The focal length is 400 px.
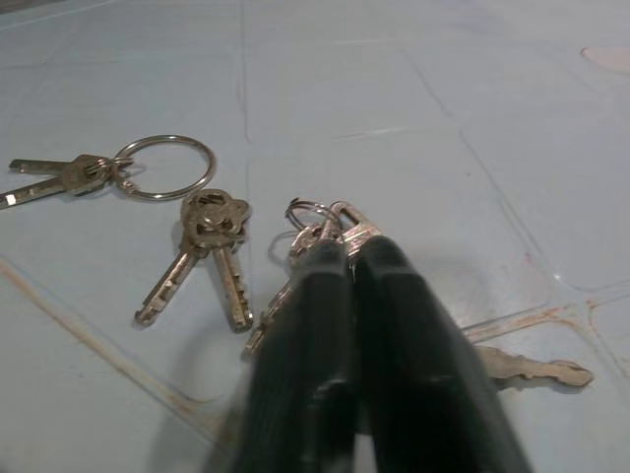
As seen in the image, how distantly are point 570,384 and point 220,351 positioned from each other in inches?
4.10

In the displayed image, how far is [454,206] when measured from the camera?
0.573ft

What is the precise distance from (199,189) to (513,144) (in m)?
0.164

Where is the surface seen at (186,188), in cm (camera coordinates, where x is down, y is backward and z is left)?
(-1.9, -17.0, 5.4)

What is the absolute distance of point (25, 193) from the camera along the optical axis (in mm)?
163

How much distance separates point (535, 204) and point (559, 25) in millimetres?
268

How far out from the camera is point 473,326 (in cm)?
13.0

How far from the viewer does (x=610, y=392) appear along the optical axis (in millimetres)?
116

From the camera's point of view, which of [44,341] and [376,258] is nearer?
[376,258]

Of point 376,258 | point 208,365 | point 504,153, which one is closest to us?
point 376,258

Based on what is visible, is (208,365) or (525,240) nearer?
(208,365)

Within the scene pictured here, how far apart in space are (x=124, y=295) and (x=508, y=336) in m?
0.127

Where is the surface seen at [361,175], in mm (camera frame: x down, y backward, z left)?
(-26, -185, -22)

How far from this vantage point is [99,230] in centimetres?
15.5

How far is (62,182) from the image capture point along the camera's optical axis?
166 millimetres

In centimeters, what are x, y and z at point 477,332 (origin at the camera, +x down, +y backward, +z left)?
(3.2, -12.8, -5.3)

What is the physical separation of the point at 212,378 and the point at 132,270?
5.3 centimetres

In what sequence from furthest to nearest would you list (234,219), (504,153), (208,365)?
(504,153)
(234,219)
(208,365)

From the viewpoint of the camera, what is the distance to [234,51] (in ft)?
0.939

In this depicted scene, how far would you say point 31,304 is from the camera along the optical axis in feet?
0.435

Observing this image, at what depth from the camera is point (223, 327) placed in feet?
0.418

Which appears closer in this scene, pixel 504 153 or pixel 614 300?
pixel 614 300

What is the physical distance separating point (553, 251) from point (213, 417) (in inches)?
5.50
